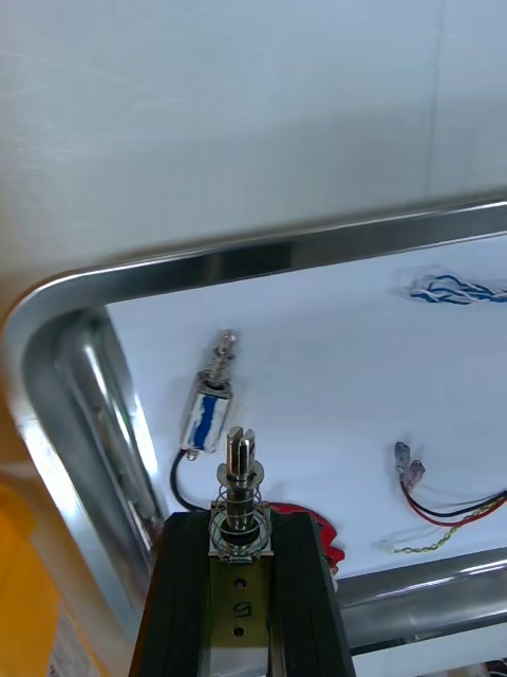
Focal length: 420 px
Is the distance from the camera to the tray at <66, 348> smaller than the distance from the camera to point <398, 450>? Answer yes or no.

Yes

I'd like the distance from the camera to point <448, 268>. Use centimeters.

16.9cm

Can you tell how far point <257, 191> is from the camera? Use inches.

5.8in

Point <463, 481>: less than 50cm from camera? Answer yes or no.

Yes

